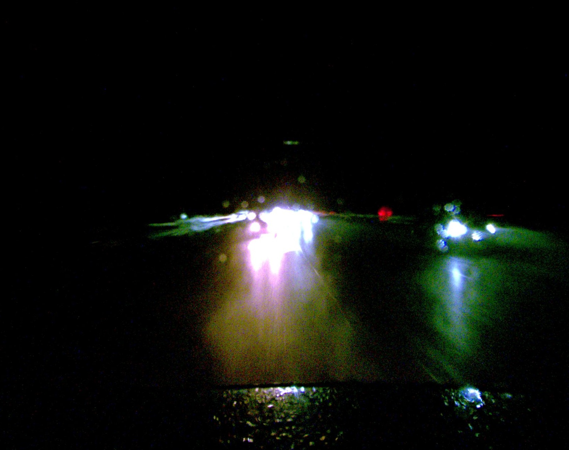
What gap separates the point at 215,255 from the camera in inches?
530

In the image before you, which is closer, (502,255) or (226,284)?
(226,284)

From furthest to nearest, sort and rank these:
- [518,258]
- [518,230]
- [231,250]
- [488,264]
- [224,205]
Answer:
[224,205] → [518,230] → [231,250] → [518,258] → [488,264]

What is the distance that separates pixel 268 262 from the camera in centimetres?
1113

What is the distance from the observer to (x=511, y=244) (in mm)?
14321

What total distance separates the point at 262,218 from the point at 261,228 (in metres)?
0.68

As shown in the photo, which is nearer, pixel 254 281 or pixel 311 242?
pixel 254 281

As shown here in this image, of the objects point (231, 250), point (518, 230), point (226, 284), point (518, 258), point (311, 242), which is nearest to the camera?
point (226, 284)

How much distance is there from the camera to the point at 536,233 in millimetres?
17897

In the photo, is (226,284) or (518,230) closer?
(226,284)

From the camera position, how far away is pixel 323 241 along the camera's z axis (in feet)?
59.7

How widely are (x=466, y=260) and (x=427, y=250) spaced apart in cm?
269

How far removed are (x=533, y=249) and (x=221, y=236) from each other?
17.6 metres

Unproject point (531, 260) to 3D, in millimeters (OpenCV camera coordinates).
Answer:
(7190, 1037, 10021)

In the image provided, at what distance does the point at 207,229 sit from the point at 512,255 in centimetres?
2402

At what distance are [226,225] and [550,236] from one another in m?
28.2

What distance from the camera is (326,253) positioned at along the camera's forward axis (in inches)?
511

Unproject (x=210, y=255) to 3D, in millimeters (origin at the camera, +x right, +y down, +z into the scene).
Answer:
(-2959, 1193, 13517)

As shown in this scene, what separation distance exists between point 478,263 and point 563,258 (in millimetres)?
2783

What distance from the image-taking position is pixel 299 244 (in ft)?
55.0

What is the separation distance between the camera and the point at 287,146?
27.9 metres

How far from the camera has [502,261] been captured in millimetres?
10012

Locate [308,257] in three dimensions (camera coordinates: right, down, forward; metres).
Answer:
(0.86, 1.15, 12.11)
